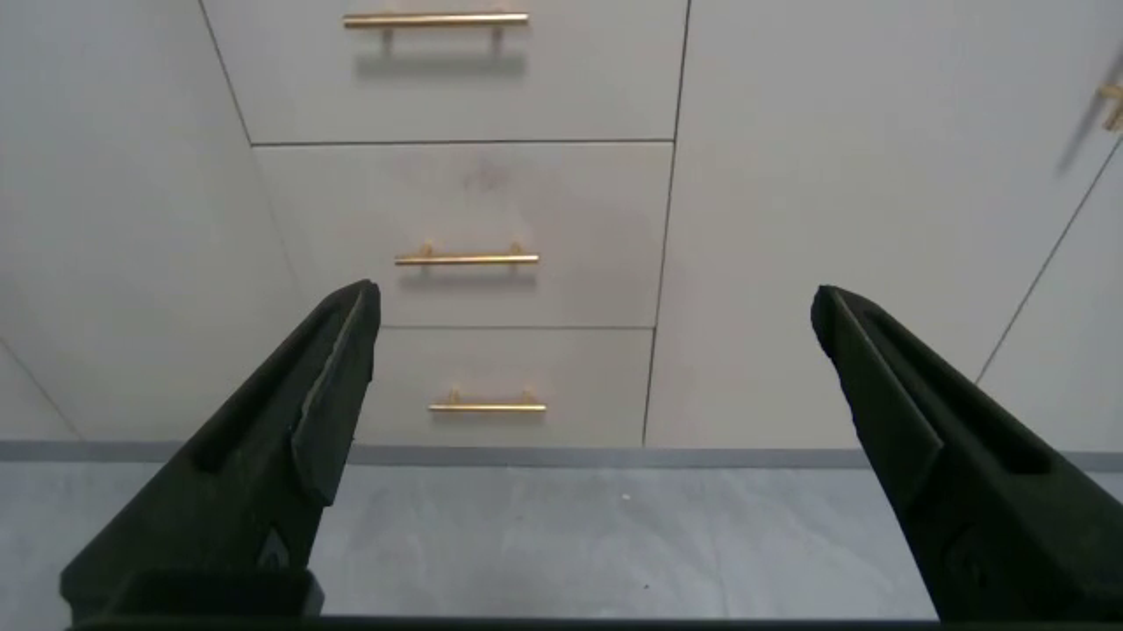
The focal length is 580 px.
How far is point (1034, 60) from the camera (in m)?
0.486
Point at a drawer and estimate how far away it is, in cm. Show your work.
Location: (567, 77)
Edges: (228, 71), (678, 71)
Size in the image = 678 − 228 = 450 px
Physical size ≈ 40.1 cm
Distance from the camera = focal length × physical size / size in the image = 580 × 40.1 / 450 = 51.7 cm
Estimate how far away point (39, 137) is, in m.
0.564
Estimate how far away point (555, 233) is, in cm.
61.3
